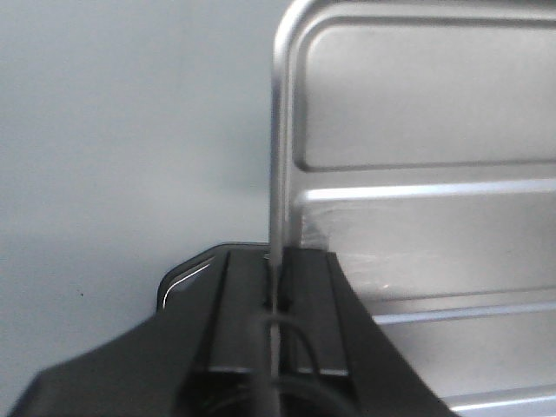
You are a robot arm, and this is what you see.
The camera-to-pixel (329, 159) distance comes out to twelve centimetres.
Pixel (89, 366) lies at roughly six centimetres from the camera.
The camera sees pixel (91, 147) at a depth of eighty-nine centimetres.
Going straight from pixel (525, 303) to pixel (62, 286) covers ninety-seven centimetres.
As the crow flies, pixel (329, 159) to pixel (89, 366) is eight centimetres.
